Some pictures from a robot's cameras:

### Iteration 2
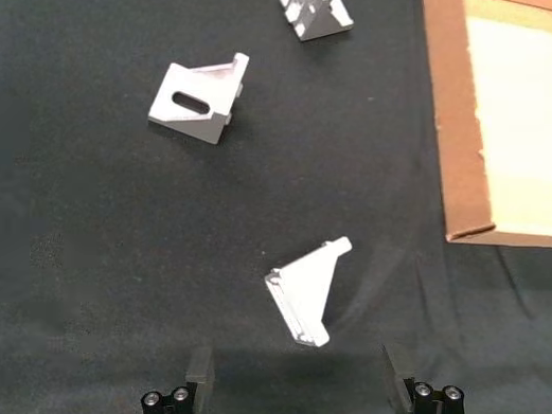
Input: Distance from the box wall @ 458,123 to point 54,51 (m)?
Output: ~0.239 metres.

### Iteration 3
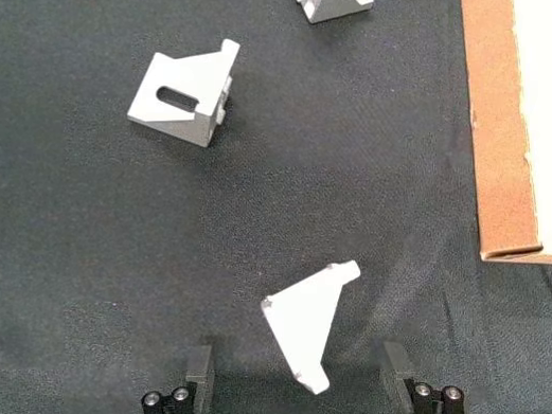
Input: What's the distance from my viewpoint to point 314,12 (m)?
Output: ~0.221 metres.
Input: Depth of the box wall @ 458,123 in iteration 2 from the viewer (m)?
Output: ~0.263 metres.
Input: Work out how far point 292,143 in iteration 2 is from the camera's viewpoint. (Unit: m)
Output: ~0.251 metres.

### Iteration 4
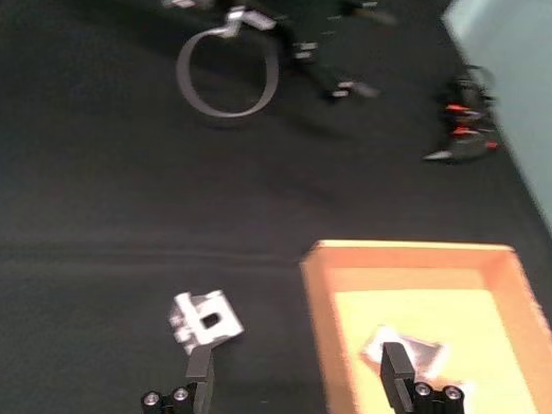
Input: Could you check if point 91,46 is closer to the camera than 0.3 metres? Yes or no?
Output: No.
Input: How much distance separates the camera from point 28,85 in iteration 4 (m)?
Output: ~0.349 metres.
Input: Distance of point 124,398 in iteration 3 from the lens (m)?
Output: ~0.174 metres.
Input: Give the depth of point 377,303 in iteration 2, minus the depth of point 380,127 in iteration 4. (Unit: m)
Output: -0.243 metres.
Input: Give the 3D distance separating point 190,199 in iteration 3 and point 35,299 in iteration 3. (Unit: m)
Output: ~0.080 metres.
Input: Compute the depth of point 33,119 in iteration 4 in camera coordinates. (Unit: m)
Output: ~0.334 metres.
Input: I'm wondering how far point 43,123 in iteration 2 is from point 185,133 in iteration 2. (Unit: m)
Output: ~0.073 metres.
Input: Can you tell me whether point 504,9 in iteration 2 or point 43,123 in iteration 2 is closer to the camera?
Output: Point 43,123 in iteration 2.
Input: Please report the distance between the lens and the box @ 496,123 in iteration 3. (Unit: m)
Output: ~0.222 metres.
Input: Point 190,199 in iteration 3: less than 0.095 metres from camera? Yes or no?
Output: No.
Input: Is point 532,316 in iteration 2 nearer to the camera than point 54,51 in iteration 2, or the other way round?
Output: Point 54,51 in iteration 2.
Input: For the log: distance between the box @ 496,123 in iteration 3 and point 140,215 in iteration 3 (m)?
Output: ~0.187 metres.
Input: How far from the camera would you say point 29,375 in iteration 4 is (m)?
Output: ~0.241 metres.
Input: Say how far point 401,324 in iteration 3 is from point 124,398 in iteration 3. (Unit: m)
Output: ~0.134 metres.
